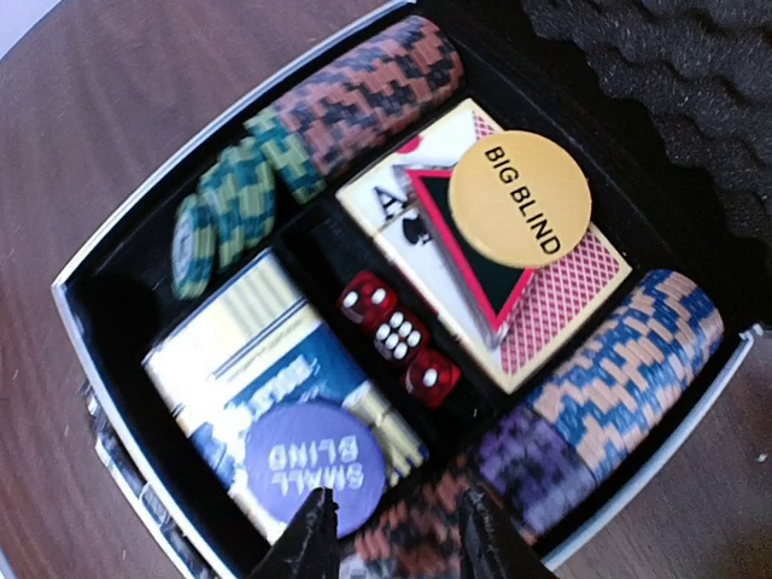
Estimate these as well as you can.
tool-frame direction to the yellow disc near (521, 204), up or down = up
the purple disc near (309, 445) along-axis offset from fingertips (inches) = 1.1
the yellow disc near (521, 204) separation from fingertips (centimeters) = 9.4
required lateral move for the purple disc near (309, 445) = left
